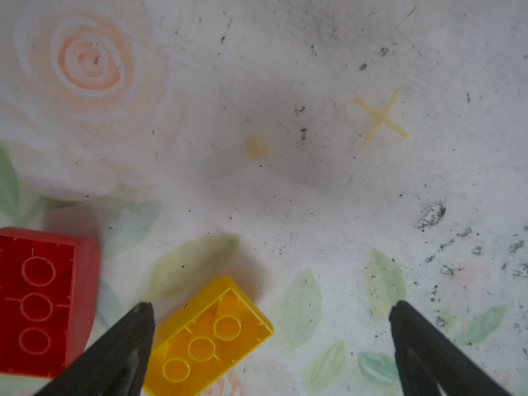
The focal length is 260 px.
Which horizontal direction in the image must a gripper holding the yellow brick at 210,344 go to deliver it to the red brick at 43,301, left or right?
=> left
Annotating this image, I draw a line starting at the red brick at 43,301 and ending at the gripper. Does it head left or right?
=> right
